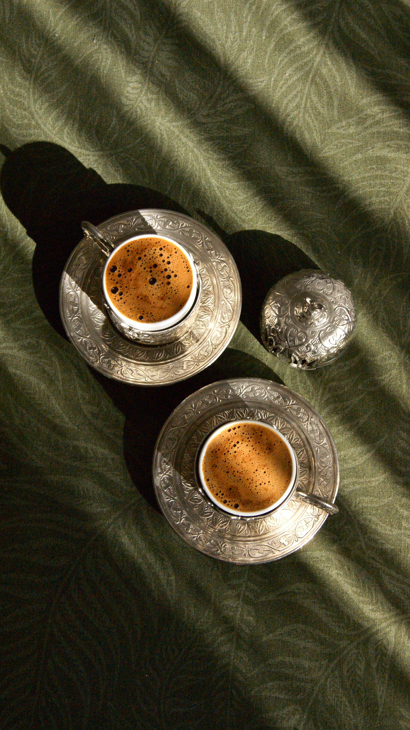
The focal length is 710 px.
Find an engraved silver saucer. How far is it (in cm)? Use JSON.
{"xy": [232, 527], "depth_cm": 41.9}
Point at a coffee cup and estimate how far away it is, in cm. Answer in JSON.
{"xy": [250, 470], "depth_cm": 41.1}
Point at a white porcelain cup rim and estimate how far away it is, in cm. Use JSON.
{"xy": [237, 511], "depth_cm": 40.2}
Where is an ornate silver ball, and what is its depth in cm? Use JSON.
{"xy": [308, 319], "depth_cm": 41.5}
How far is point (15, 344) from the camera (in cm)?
46.3
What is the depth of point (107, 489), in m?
0.46
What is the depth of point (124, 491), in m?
0.45
